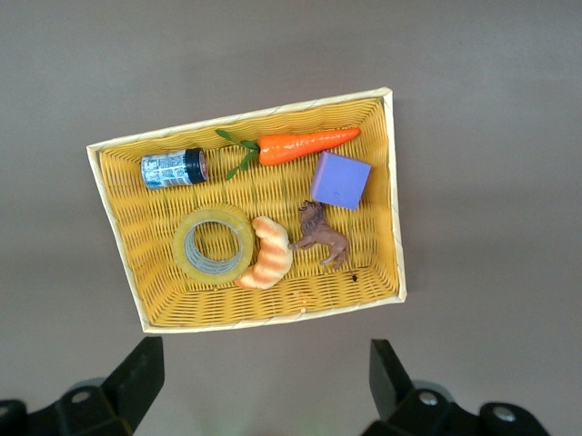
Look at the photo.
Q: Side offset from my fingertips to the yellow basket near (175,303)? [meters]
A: My estimate is 0.172 meters to the left.
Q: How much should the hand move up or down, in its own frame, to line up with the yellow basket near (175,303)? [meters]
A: Go 0.118 meters down.
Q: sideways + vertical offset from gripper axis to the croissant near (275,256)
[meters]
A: Move the gripper 0.011 meters to the left and 0.034 meters down.
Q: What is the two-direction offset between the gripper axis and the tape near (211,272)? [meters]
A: In the gripper's frame, pointing the fingers straight at the tape near (211,272) calls for a shift of 0.104 meters to the left and 0.056 meters down.
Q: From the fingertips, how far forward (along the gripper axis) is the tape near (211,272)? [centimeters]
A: Estimated 34.0 centimeters.
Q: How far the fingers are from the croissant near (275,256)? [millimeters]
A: 344 millimeters.
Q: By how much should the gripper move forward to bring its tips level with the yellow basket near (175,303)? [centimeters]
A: Approximately 38.0 centimeters.
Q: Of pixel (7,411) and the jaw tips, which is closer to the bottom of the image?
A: Pixel (7,411) is nearer the bottom of the image than the jaw tips.
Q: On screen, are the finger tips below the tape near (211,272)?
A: Yes.
